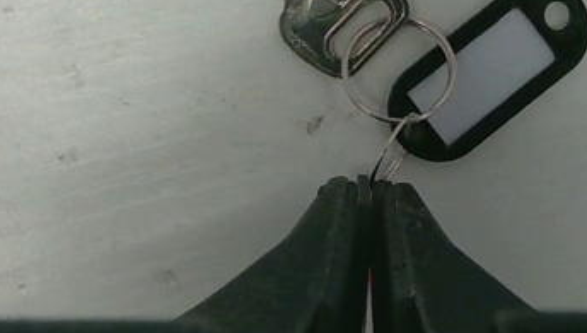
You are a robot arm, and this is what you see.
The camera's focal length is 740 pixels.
Find which of the spot at pixel (355, 75) and the spot at pixel (584, 328) lies farther from the camera. Answer in JSON.
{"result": "spot at pixel (355, 75)"}
what's the real distance the spot at pixel (560, 168) to the spot at pixel (584, 328)
Give it in millimetres. Answer in JSON.
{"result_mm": 135}
camera to the spot at pixel (502, 183) distance pls
Give it in millimetres. Answer in JSON.
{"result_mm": 160}
The spot at pixel (220, 23) and the spot at pixel (444, 9): distance? Give it in millimetres. Answer in JSON.
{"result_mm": 46}
What is the direct line distance between the spot at pixel (502, 183) and the spot at pixel (306, 77)? Give it in millimetres. Answer in JSON.
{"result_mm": 49}
How far from the camera would you say the spot at pixel (444, 9) is? Give it in millimetres. Answer in JSON.
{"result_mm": 150}
The spot at pixel (220, 23) is less than 70 millimetres from camera, true? Answer in JSON.
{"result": false}
